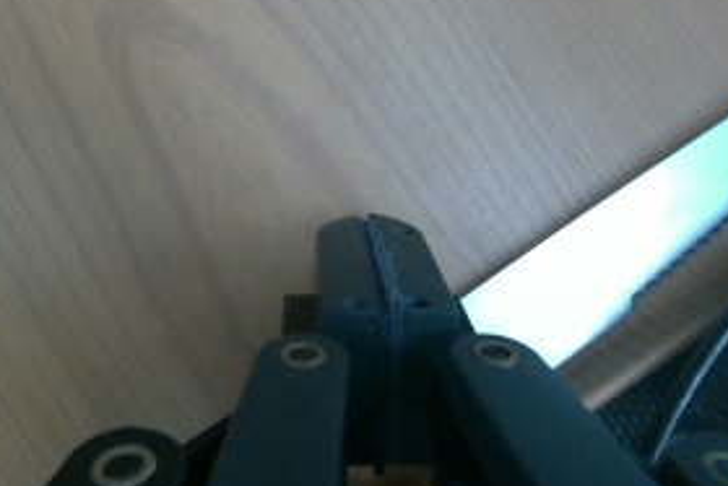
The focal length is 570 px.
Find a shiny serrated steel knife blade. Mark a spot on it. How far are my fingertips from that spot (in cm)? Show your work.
Where the fingertips would meet: pixel (355, 263), depth ≈ 11.2 cm
Shiny serrated steel knife blade: pixel (609, 253), depth ≈ 10.8 cm
Forward = object depth − fingertip depth = 10.8 − 11.2 = -0.4 cm
Right of the fingertips ≈ 4.8 cm
Down from the fingertips ≈ -0.2 cm
Straight-line distance = √(forward² + right² + down²) = √((-0.4)² + 4.8² + (-0.2)²) = 4.8 cm
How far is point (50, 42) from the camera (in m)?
0.119
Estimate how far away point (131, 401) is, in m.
0.114
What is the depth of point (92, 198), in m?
0.117
